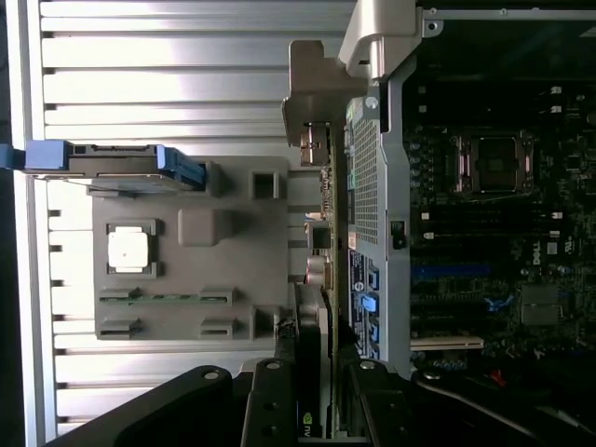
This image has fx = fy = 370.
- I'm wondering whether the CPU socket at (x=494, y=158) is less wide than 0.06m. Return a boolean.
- false
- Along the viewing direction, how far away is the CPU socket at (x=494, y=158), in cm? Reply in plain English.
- The distance from the camera to the CPU socket at (x=494, y=158) is 40.3cm.
